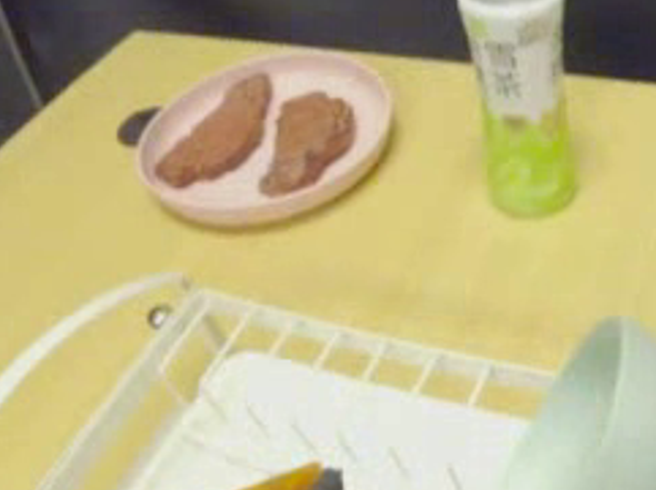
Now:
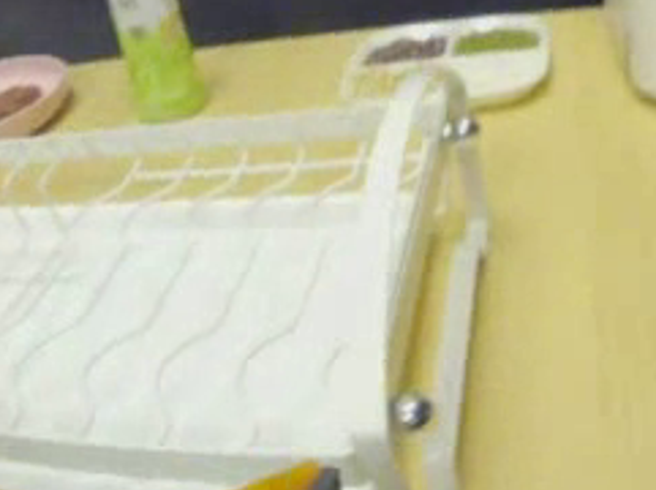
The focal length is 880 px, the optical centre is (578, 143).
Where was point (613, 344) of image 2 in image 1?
out of view
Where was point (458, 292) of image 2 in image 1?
out of view
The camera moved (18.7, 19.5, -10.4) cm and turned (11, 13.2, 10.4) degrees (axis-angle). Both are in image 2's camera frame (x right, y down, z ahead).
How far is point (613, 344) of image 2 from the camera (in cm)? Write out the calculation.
Match in image 1: out of view, so can't triangulate
Depth ≈ 35.5 cm
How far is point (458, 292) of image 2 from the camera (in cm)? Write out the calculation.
Match in image 1: out of view, so can't triangulate
Depth ≈ 38.4 cm
